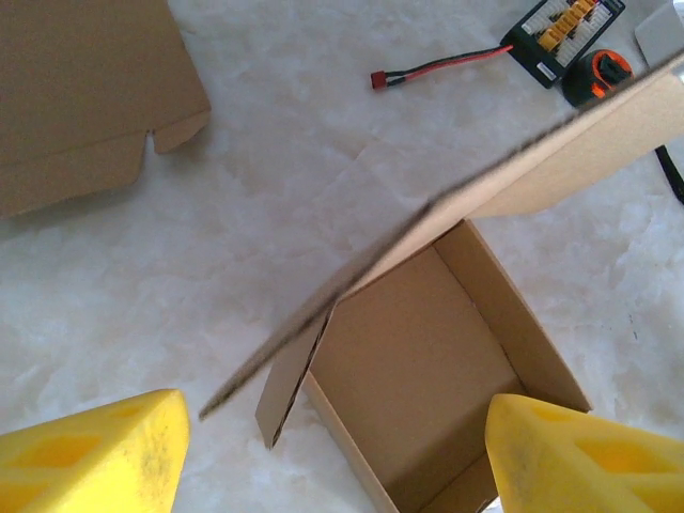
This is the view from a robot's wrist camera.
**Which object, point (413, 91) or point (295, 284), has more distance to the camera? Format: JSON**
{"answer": "point (413, 91)"}

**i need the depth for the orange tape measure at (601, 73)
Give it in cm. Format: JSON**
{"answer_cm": 37.8}

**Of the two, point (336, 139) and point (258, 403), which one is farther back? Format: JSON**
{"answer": "point (336, 139)"}

